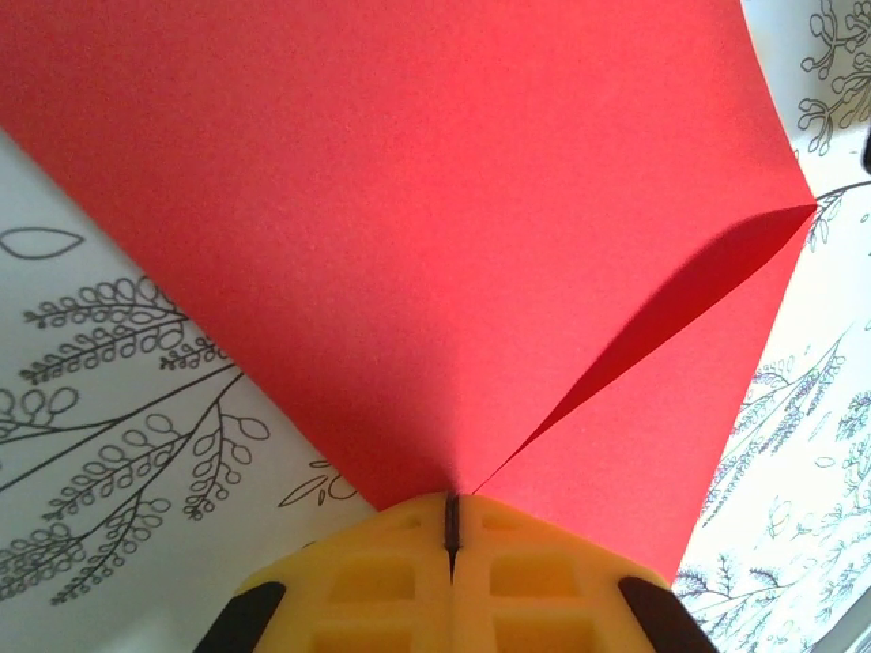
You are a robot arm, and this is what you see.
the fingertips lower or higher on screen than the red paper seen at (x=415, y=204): Lower.
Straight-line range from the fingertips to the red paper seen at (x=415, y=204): 5.6cm.
